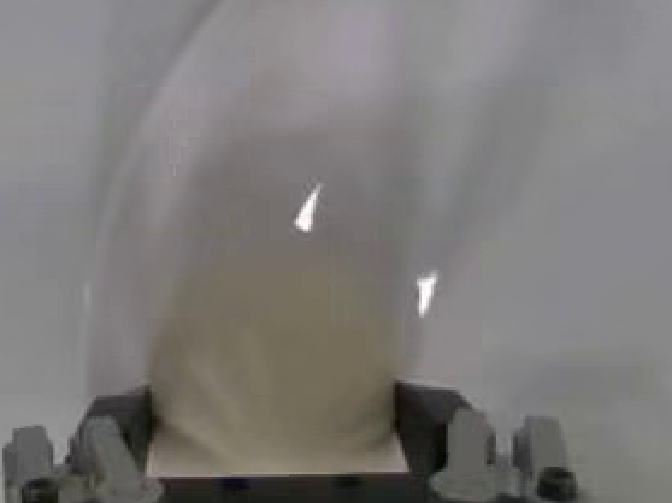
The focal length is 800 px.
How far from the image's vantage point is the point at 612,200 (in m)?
0.252

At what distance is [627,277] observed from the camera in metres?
0.255

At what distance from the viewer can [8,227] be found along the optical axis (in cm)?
25.4

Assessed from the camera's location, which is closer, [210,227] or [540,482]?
[540,482]

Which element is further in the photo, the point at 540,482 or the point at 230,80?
the point at 230,80

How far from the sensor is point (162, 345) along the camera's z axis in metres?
0.255

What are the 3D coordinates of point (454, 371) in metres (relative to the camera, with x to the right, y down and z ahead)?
(0.036, 0.038, 0.257)

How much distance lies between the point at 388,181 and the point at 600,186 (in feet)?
0.211

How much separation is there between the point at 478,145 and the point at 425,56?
0.032 metres

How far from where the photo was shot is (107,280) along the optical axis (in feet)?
0.784

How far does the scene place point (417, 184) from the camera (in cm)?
25.0

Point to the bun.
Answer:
(278,345)

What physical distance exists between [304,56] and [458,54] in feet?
0.152

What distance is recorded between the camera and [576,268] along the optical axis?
0.254m

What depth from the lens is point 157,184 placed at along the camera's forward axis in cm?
23.1

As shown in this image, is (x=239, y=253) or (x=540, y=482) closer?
(x=540, y=482)

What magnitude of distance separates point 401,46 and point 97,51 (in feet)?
0.316

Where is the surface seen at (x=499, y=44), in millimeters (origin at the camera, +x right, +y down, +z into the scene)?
(48, -62, 241)
